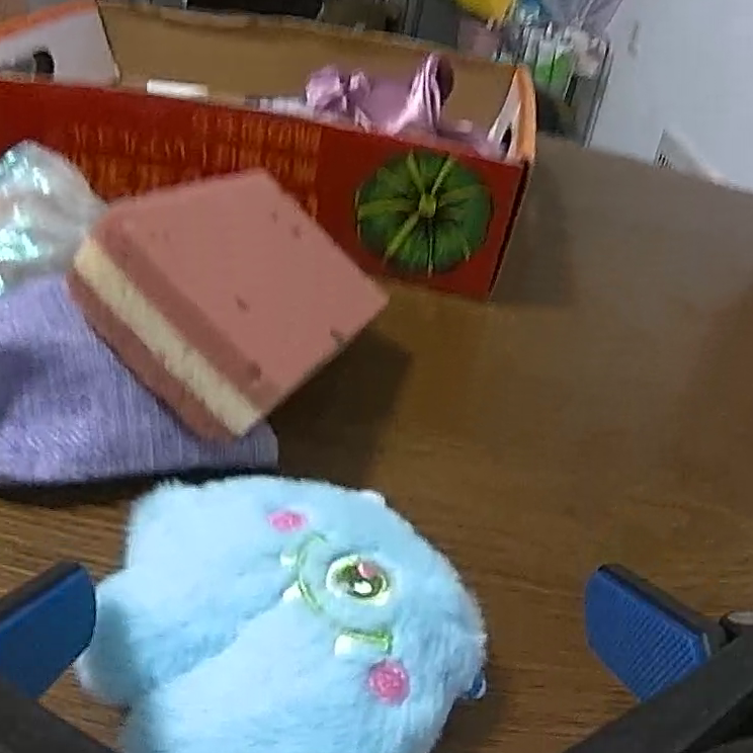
Question: Tell me the width of the dusty-pink rectangular sponge near (215, 285) in the real world.
a) 39mm
b) 71mm
c) 233mm
d) 129mm
Answer: b) 71mm

Question: From the camera's point of view, is the blue plush near (276, 628) or the dusty-pink rectangular sponge near (215, 285) farther away?
a) the dusty-pink rectangular sponge
b) the blue plush
Answer: a) the dusty-pink rectangular sponge

Question: What's the z-distance of the orange cardboard box near (147, 93) from the camera?
a) 507mm
b) 306mm
Answer: b) 306mm

